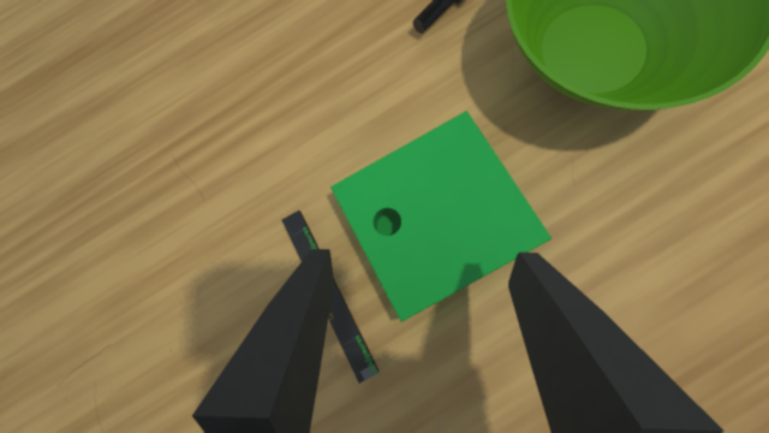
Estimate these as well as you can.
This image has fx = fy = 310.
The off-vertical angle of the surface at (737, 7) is 33°.
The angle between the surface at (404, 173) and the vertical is 90°.
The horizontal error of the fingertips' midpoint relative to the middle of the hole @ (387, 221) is 1in.
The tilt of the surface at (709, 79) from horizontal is 59°.
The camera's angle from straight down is 12°.
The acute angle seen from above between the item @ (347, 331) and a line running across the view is 62°.
